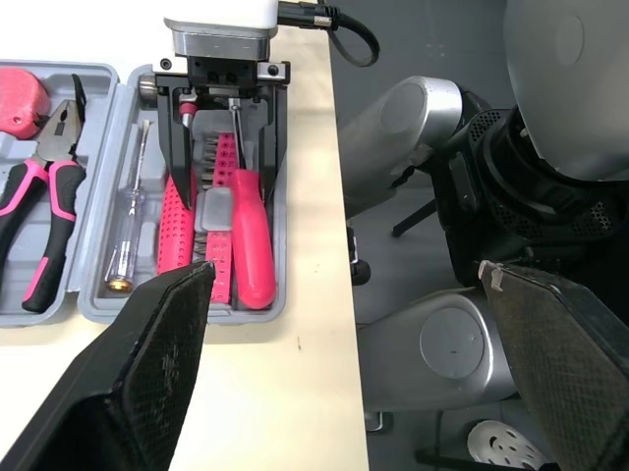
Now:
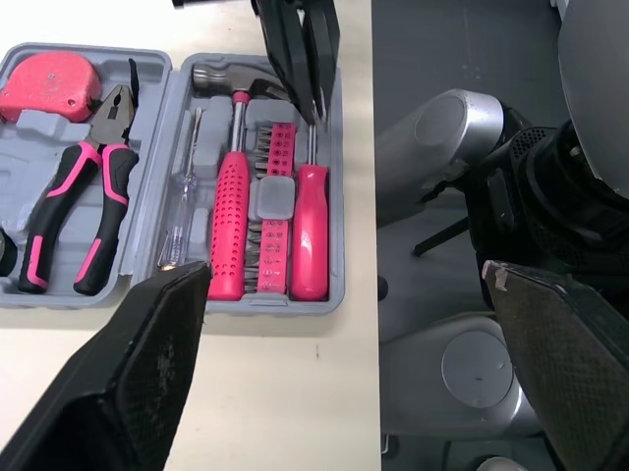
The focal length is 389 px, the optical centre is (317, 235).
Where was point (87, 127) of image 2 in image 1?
[34, 144]
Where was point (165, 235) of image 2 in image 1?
[112, 250]
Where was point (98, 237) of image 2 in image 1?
[46, 255]
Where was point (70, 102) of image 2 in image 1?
[15, 120]
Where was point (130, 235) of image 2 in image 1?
[77, 252]
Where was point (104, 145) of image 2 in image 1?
[51, 162]
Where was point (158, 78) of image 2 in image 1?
[105, 91]
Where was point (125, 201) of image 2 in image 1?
[72, 218]
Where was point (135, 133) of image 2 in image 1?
[82, 149]
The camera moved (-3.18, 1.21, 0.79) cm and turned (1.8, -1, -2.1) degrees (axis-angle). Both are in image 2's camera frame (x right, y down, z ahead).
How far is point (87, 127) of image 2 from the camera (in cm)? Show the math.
Same point in image 1: (34, 144)
Lens distortion: small
Without the rotation = (34, 144) rotated by (-1.8, 1, 2.1) degrees = (49, 148)
Disparity in x = 49 - 87 = -38 px
Pixels from centre = 49 - 317 = -268 px
Depth = (focal length * move right - pixels from centre * move ahead) / disparity = (389 * (-3.18) - (-268) * 0.79) / (-38) = (-1237.02 - (-211.72)) / (-38) = -1025.3 / (-38) = 27.0 cm
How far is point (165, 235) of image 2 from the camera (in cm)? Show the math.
Same point in image 1: (112, 250)
Lens distortion: small
Without the rotation = (112, 250) rotated by (-1.8, 1, 2.1) degrees = (120, 255)
Disparity in x = 120 - 165 = -45 px
Pixels from centre = 120 - 317 = -197 px
Depth = (focal length * move right - pixels from centre * move ahead) / disparity = (389 * (-3.18) - (-197) * 0.79) / (-45) = (-1237.02 - (-155.63)) / (-45) = -1081.39 / (-45) = 24.0 cm
